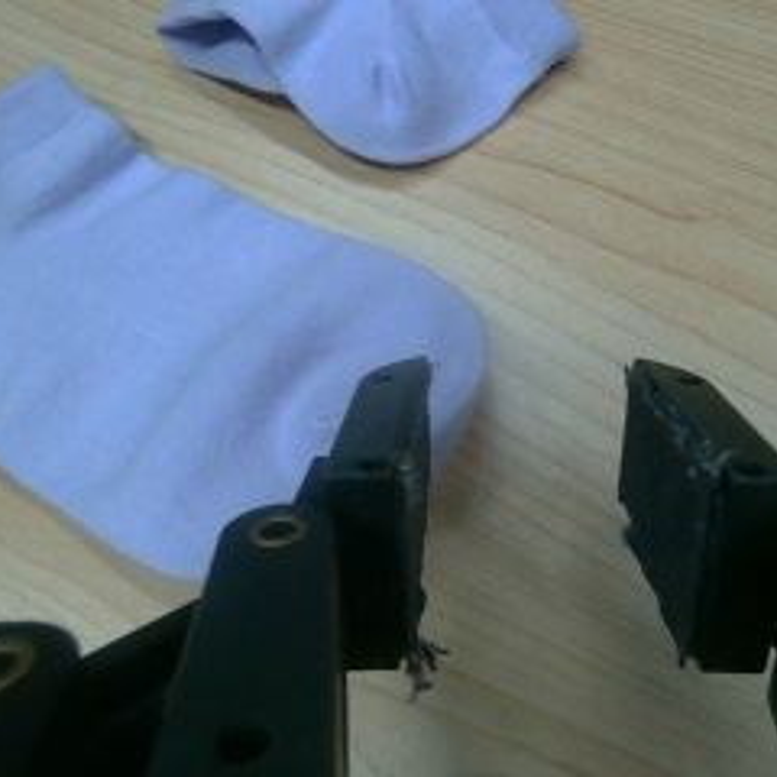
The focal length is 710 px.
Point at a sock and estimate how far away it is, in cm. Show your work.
Pixel: (137, 331)
Opposite edges: (43, 494), (209, 179)
Apparent span = sqrt((209 - 43)^2 + (494 - 179)^2) = 356 px
True span ≈ 8.4 cm
Distance from the camera = focal length * true span / apparent span = 710 * 8.4 / 356 = 16.8 cm
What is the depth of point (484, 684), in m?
0.13
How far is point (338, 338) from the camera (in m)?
0.16
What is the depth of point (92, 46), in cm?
20.7
